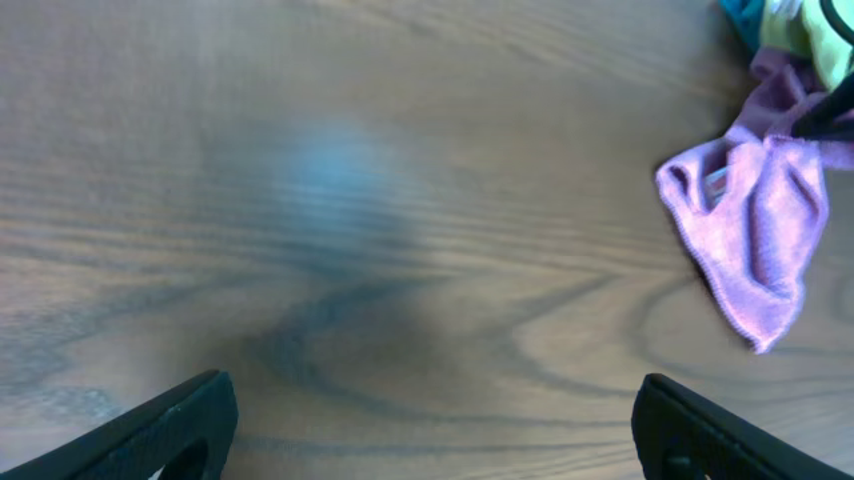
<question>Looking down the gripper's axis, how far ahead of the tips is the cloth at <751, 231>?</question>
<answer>24.3 centimetres</answer>
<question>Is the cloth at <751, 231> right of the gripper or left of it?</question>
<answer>right</answer>
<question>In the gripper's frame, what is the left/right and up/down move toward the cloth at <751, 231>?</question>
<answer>right by 25.8 centimetres / down by 7.2 centimetres</answer>
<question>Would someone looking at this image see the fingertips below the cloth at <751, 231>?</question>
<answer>yes</answer>
